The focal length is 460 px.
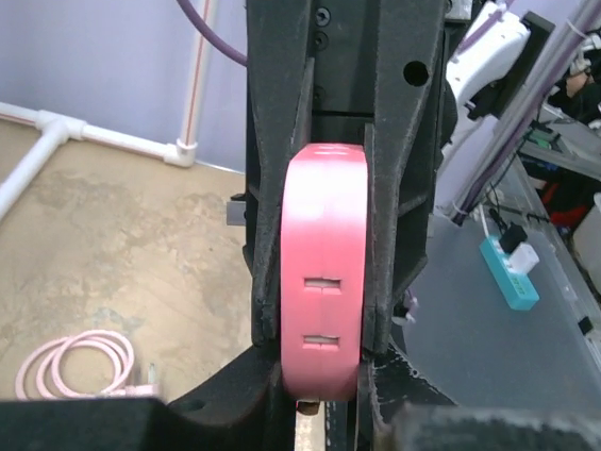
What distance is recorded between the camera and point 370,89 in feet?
0.460

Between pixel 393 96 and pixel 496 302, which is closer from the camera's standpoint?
pixel 393 96

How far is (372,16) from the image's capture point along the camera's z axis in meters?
0.138

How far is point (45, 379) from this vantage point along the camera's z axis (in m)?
0.509

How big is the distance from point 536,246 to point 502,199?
13.9cm

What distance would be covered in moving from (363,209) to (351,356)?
0.030 metres

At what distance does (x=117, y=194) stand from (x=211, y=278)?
0.205 meters

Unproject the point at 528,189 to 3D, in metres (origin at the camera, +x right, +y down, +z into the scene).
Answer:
(0.598, -0.094, 1.139)

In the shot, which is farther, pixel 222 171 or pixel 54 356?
pixel 222 171

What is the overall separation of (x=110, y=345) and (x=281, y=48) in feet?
1.667

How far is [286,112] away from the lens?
123 millimetres

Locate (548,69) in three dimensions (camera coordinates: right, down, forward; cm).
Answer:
(41.0, -25.9, 71.4)

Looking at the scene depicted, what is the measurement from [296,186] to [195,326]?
0.543m

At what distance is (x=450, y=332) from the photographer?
70.1cm

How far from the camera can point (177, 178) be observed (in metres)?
0.799

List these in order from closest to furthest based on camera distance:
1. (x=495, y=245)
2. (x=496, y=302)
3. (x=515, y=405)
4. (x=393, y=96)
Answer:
(x=515, y=405)
(x=393, y=96)
(x=496, y=302)
(x=495, y=245)

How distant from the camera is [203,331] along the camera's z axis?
1.963 ft

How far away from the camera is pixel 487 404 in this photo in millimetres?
69

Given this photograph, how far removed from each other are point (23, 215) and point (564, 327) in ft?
2.919

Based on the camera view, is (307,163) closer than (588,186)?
Yes

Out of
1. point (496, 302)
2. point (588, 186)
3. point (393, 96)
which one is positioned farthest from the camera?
point (588, 186)

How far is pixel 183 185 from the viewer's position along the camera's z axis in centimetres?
78.9

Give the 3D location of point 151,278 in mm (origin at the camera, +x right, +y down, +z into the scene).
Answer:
(-197, 71, 638)
